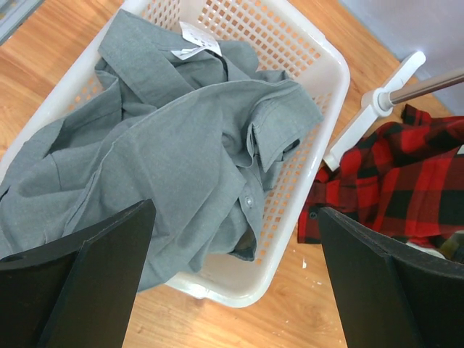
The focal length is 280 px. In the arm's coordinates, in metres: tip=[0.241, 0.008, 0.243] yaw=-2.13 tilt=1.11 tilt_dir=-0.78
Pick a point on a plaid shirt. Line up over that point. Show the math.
Plaid shirt: pixel (396, 183)
Going straight down, the gripper lands at: (190, 218)
Error right in the image: about 0.283 m
Error up in the image: about 0.058 m
Image right, in the arm's axes = (cos(yaw), sin(yaw)) = (cos(-2.13), sin(-2.13)) = (-0.531, -0.848)
Image up, in the arm's axes = (-sin(yaw), cos(yaw)) = (0.848, -0.531)
Move = error right * image right + error up * image up = 0.283 * (-0.531, -0.848) + 0.058 * (0.848, -0.531) = (-0.101, -0.271) m
New position = tip + move = (0.241, 0.008) + (-0.101, -0.271) = (0.140, -0.263) m
Length of the move = sqrt((-0.101)^2 + (-0.271)^2) = 0.289 m
Lined up already (within 0.02 m)? 0.289 >= 0.02, so no
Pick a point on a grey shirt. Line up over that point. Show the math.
Grey shirt: pixel (196, 134)
Going straight down, the gripper lands at: (190, 218)
Error right in the image: about 0.000 m
Error up in the image: about 0.070 m
Image right, in the arm's axes = (cos(yaw), sin(yaw)) = (cos(-2.13), sin(-2.13)) = (-0.531, -0.848)
Image up, in the arm's axes = (-sin(yaw), cos(yaw)) = (0.848, -0.531)
Move = error right * image right + error up * image up = 0.000 * (-0.531, -0.848) + 0.070 * (0.848, -0.531) = (0.059, -0.037) m
New position = tip + move = (0.241, 0.008) + (0.059, -0.037) = (0.300, -0.029) m
Length of the move = sqrt(0.059^2 + (-0.037)^2) = 0.070 m
Lined up already (within 0.02 m)? 0.070 >= 0.02, so no
